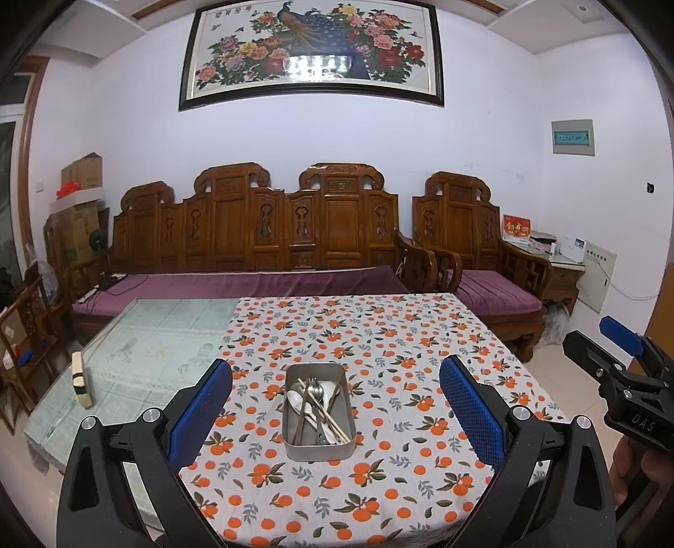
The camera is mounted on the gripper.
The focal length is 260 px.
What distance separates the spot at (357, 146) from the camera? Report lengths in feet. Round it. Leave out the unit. 5
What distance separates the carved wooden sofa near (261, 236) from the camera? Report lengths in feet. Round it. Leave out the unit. 5
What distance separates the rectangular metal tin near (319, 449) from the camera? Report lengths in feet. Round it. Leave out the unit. 1
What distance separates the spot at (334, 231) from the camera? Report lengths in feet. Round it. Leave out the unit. 5
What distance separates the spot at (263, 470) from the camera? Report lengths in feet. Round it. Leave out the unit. 1
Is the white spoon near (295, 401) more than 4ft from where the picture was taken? No
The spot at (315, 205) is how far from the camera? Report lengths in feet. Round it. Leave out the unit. 5
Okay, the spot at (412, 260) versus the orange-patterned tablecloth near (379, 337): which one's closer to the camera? orange-patterned tablecloth near (379, 337)
